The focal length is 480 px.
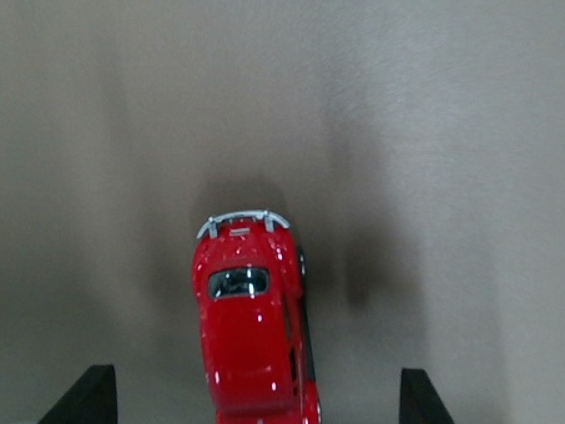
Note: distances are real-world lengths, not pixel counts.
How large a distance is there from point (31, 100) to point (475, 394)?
0.237 metres

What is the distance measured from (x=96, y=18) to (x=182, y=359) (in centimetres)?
15.6

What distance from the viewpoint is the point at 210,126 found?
20.8 centimetres

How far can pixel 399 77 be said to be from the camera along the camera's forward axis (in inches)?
7.78

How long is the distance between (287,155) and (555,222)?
0.118 metres

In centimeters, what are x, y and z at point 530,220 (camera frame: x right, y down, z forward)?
(10.6, 0.3, 20.2)

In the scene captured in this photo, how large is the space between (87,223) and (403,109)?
14.8 cm

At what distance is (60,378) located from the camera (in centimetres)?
23.3

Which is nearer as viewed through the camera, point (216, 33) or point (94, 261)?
point (216, 33)

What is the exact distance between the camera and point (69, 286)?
8.86 inches

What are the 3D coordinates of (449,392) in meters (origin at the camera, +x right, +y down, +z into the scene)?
(0.076, 0.082, 0.217)

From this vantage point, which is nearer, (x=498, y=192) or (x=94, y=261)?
(x=498, y=192)

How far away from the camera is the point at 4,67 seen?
0.212 m

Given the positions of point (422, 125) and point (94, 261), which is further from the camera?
point (94, 261)

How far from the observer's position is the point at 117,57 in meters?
0.207

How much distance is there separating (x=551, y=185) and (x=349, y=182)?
8.5 cm

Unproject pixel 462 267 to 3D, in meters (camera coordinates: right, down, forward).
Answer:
(0.078, 0.024, 0.208)

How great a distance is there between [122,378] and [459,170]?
0.181 metres

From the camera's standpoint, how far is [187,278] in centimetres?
22.0

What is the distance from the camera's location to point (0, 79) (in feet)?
0.698

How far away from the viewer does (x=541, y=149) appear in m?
0.197
